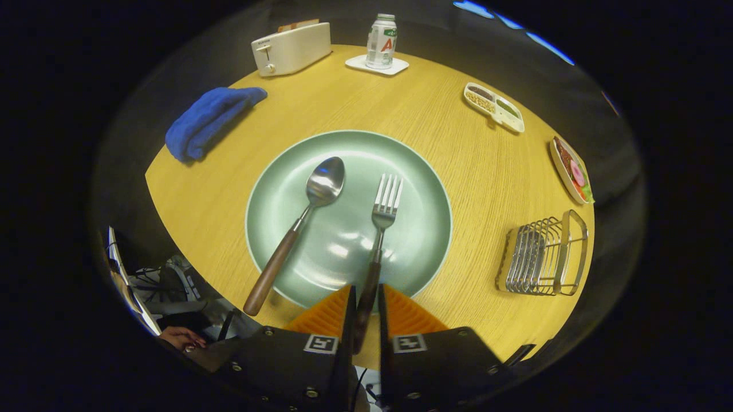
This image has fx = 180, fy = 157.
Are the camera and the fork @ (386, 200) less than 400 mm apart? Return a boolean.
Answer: True
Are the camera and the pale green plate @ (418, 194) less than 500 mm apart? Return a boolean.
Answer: True
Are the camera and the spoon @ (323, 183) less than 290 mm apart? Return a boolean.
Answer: True
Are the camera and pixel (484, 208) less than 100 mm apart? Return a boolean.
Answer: False
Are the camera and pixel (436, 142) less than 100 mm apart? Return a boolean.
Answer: False
